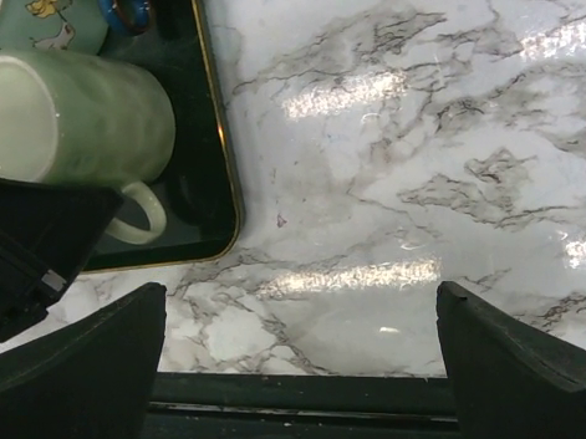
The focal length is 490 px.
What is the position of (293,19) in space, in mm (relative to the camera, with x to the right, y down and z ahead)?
(0, -119, 293)

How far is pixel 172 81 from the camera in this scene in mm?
334

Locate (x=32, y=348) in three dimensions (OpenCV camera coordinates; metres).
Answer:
(-0.050, 0.025, 0.095)

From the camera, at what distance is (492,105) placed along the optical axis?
25.5 cm

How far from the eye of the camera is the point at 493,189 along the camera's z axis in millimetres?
262

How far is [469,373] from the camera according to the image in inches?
4.45

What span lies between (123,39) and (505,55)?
0.250 meters

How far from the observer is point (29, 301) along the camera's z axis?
214mm

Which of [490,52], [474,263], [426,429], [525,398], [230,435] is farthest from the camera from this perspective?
[230,435]

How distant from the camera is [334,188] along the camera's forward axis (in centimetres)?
30.1

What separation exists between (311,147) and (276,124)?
0.027m

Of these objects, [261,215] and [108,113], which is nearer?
[108,113]

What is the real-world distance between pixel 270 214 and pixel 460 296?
8.25 inches

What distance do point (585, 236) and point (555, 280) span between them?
2.8 cm

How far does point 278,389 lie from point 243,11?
25.5cm

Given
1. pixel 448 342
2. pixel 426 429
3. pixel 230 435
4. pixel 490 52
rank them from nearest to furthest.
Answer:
1. pixel 448 342
2. pixel 490 52
3. pixel 426 429
4. pixel 230 435

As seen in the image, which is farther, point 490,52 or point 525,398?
point 490,52

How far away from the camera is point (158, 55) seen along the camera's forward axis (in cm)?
33.5

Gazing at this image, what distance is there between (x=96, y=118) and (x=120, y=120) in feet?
0.052

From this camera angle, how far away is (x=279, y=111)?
0.307 m

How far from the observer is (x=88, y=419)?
0.100m

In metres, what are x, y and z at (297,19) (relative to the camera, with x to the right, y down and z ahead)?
(0.003, -0.119, 0.291)
